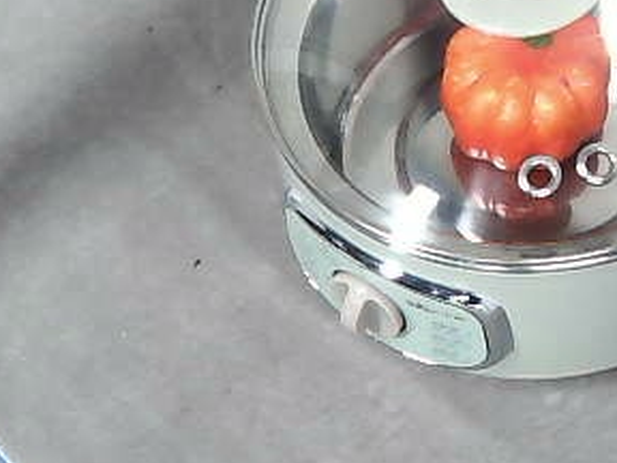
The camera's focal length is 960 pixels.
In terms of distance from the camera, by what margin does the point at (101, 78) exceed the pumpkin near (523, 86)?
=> 19.7 centimeters.
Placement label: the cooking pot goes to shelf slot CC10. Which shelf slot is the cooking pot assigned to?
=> The cooking pot is assigned to shelf slot CC10.
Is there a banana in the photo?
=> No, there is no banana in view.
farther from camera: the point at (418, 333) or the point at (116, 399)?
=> The point at (116, 399).
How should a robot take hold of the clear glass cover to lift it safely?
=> Grip it firmly by the knob on top and lift it straight up without tilting it.
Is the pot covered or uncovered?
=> Covered with a lid
